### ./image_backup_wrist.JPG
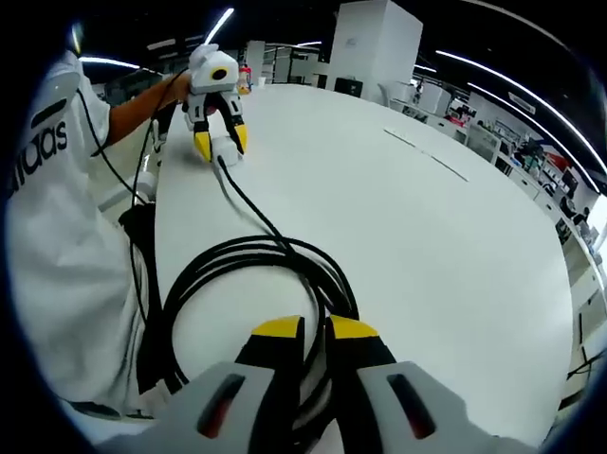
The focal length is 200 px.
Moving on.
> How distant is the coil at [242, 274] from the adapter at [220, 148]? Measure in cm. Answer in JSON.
{"estimate_cm": 19.4}
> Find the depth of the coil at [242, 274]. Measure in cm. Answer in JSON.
{"estimate_cm": 14.9}
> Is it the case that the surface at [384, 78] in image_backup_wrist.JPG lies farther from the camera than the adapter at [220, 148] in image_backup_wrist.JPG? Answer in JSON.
{"estimate": true}
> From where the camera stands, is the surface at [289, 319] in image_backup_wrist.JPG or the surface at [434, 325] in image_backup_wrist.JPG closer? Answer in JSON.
{"estimate": "surface at [289, 319] in image_backup_wrist.JPG"}
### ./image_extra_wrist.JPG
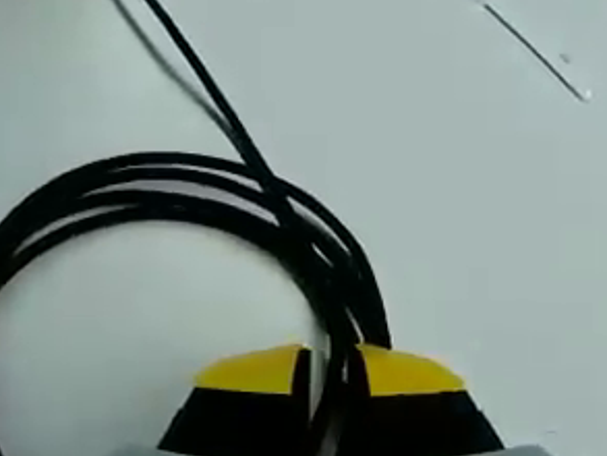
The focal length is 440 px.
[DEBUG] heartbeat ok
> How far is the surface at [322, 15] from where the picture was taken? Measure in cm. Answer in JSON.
{"estimate_cm": 23.5}
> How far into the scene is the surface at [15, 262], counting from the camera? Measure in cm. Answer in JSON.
{"estimate_cm": 11.8}
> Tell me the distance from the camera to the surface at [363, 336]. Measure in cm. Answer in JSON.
{"estimate_cm": 14.3}
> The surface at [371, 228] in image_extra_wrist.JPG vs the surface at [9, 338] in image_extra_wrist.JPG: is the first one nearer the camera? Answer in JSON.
{"estimate": false}
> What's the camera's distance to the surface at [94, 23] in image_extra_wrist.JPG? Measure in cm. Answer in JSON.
{"estimate_cm": 18.0}
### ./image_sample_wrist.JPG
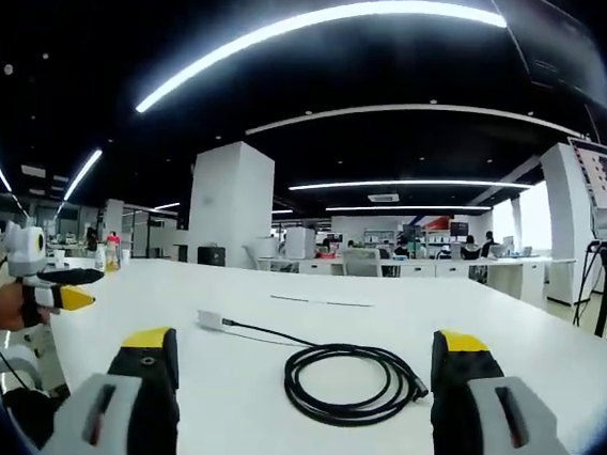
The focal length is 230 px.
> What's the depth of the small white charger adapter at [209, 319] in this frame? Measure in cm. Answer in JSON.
{"estimate_cm": 33.5}
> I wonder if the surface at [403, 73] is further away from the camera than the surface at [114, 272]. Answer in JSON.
{"estimate": true}
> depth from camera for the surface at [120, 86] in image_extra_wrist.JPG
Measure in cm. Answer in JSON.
{"estimate_cm": 16.9}
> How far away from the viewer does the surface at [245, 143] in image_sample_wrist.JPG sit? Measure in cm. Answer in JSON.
{"estimate_cm": 344.1}
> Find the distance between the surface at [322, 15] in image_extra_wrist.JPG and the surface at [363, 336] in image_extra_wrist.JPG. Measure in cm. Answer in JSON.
{"estimate_cm": 18.6}
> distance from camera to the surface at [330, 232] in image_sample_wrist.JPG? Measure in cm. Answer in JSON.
{"estimate_cm": 552.9}
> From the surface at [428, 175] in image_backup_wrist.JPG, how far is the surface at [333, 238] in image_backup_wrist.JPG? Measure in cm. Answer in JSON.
{"estimate_cm": 27.7}
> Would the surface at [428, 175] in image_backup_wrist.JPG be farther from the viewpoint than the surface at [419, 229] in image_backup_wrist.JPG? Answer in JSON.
{"estimate": true}
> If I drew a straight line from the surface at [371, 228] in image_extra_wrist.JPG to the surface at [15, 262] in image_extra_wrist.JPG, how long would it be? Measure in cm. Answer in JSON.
{"estimate_cm": 13.1}
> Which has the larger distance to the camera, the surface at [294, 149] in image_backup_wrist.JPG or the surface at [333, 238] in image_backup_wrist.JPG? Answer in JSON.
{"estimate": "surface at [294, 149] in image_backup_wrist.JPG"}
